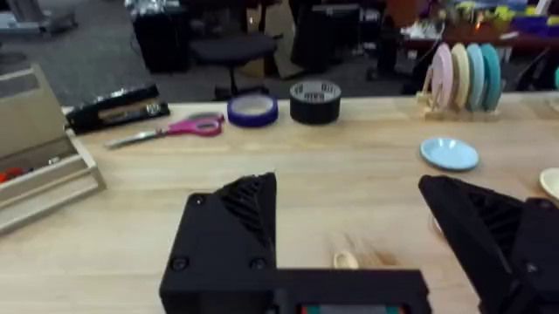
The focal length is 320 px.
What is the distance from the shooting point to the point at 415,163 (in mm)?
478

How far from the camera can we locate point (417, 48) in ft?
4.709

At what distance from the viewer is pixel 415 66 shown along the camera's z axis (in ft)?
8.511

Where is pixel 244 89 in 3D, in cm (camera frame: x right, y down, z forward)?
(-27.2, -60.4, 271.3)

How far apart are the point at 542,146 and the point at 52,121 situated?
0.755 m

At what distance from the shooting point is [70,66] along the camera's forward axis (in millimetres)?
3478

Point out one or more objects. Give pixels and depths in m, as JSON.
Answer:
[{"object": "pale wooden spoon", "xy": [347, 258], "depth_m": 0.347}, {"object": "table", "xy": [350, 192], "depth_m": 0.431}]

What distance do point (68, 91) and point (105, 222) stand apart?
3.127 metres

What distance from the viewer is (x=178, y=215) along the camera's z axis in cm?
40.7

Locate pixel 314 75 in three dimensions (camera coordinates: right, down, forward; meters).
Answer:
(0.344, -0.787, 2.953)

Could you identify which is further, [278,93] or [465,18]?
[278,93]

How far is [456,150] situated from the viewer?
1.613ft

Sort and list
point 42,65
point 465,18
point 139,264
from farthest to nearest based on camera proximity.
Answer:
point 42,65 → point 465,18 → point 139,264

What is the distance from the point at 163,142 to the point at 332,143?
28.9 cm

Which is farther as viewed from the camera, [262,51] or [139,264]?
[262,51]

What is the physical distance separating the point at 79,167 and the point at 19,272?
0.498 feet

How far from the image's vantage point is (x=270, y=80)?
2932 millimetres

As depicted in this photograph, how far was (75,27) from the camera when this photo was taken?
4.914 metres
